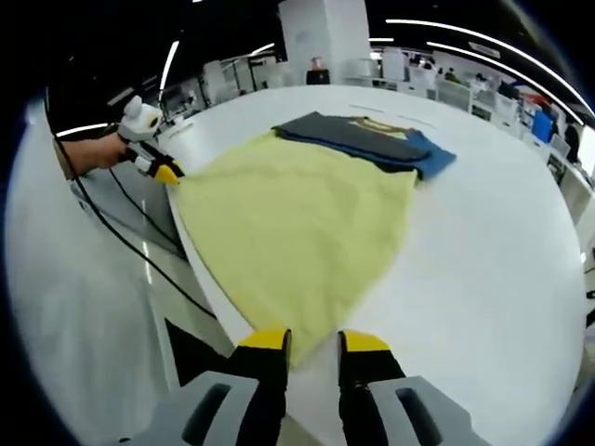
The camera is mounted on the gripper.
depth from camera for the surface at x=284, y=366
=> 7.2 cm
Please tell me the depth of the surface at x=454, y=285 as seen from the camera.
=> 11.8 cm
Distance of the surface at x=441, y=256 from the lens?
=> 13.7 cm
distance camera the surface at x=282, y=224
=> 18.6 cm
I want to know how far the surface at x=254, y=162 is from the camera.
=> 29.2 cm
